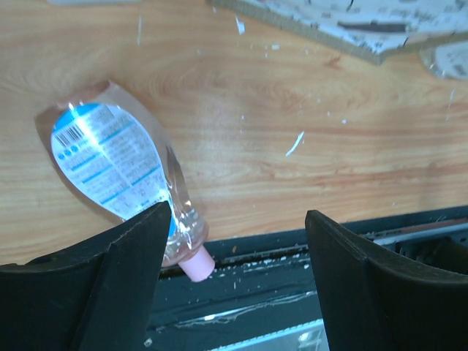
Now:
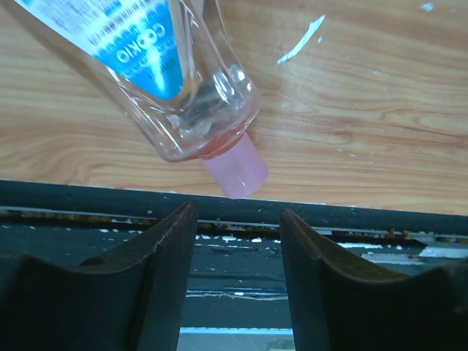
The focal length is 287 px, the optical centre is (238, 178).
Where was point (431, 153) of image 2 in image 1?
[362, 185]
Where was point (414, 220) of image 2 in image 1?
[363, 225]
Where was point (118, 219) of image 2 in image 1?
hidden
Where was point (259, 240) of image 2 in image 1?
[285, 258]
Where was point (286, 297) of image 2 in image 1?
[304, 296]
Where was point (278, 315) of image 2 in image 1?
[302, 312]
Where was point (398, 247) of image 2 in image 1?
hidden
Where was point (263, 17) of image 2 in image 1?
[277, 136]
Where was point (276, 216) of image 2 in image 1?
[291, 240]
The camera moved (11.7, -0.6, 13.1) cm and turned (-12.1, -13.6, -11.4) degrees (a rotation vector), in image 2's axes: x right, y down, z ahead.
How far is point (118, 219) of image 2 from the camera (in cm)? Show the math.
Same point in image 1: hidden, so can't triangulate
Depth ≈ 22.6 cm
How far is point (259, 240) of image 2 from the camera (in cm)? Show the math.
Same point in image 1: (285, 258)
Lens distortion: small
Without the rotation = (285, 258) rotated by (12.1, 13.6, 11.4) degrees = (344, 213)
Shift in x = 344 - 259 = 85 px
Pixels from centre = 344 - 238 = 106 px
Depth = (focal length × move right - pixels from centre × move ahead) / shift = (287 × 11.7 - 106 × 13.1) / 85 = (3357.9 - 1388.6) / 85 = 1969.3 / 85 = 23.2 cm
